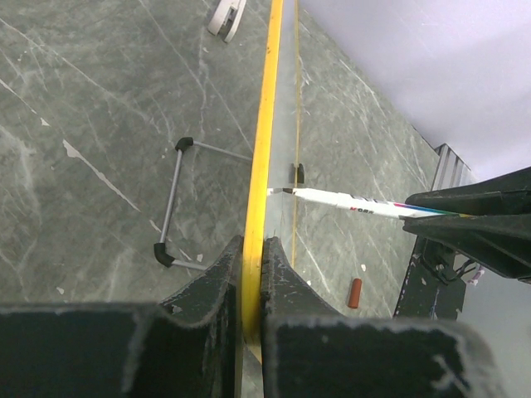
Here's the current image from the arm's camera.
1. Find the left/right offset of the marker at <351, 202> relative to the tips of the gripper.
Right by 5.6 centimeters
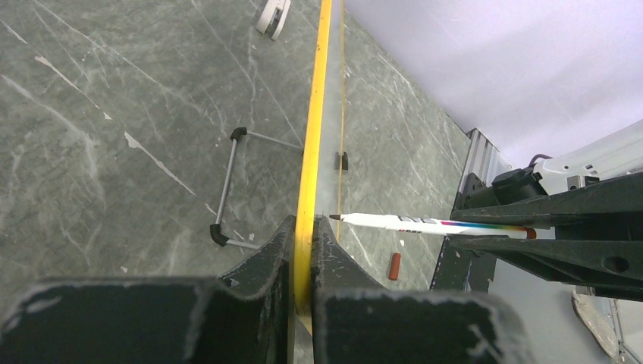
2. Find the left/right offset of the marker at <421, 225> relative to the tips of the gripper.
Right by 6.9 centimeters
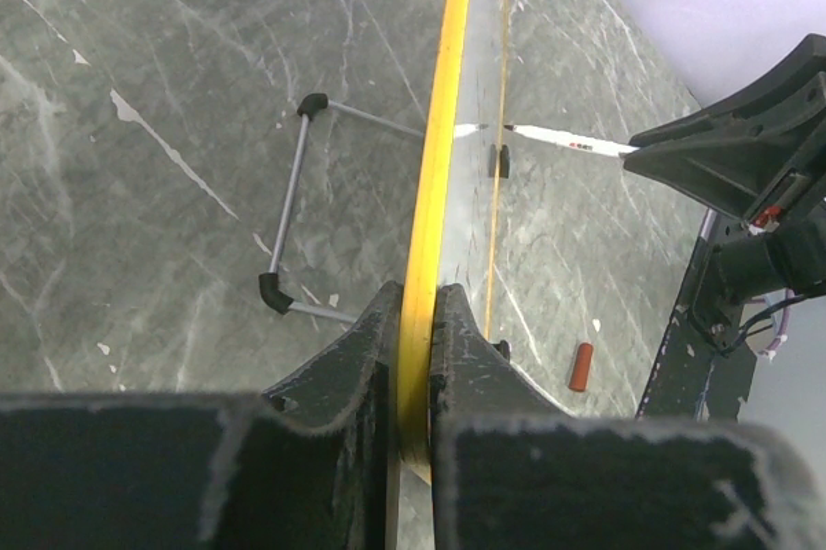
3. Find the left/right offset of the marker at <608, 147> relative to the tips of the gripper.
Right by 10.9 centimeters
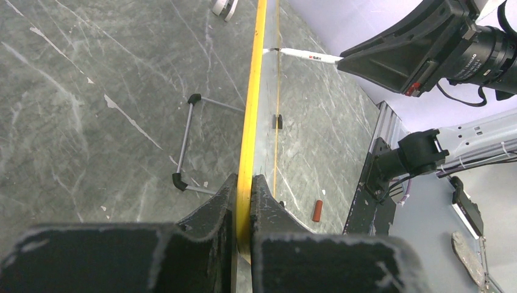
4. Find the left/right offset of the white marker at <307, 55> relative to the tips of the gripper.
Right by 6.6 centimeters
